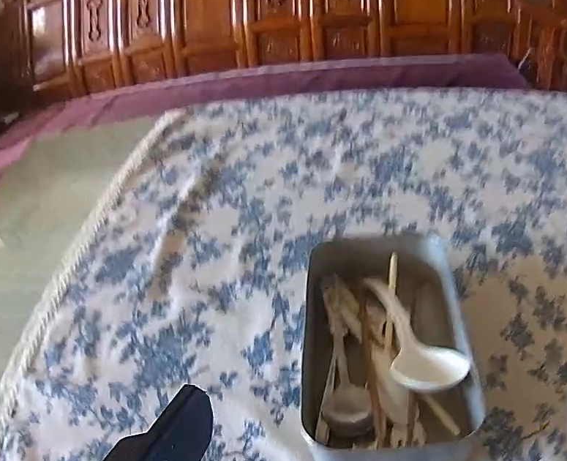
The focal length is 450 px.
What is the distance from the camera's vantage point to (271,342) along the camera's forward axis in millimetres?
398

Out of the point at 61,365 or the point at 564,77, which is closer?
the point at 61,365

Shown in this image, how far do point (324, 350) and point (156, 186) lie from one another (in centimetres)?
40.4

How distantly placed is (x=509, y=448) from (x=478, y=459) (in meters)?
0.03

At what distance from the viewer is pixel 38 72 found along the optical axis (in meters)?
1.60

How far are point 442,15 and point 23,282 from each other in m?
1.36

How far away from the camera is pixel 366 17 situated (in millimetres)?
1330

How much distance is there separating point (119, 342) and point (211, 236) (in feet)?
0.56

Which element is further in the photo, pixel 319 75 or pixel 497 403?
pixel 319 75

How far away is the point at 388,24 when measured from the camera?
4.354ft

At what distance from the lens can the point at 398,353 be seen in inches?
13.47

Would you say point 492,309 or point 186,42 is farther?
point 186,42

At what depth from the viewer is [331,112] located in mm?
775

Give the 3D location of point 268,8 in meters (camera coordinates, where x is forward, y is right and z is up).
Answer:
(1.372, -0.083, 0.731)

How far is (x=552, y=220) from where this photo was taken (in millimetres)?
464

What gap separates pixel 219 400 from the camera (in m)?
0.35

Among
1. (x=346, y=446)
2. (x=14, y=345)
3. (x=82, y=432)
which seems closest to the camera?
(x=346, y=446)

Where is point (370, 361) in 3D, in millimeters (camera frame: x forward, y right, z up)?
(339, 66, -103)

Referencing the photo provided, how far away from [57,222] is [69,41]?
1.25m

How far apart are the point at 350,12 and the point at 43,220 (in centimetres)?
112.4

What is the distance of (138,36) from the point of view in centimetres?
148.0

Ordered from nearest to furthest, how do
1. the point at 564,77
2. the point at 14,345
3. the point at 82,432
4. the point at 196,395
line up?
the point at 196,395 < the point at 82,432 < the point at 14,345 < the point at 564,77

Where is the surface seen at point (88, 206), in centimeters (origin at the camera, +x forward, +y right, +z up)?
(65.6, -30.8, 4.0)
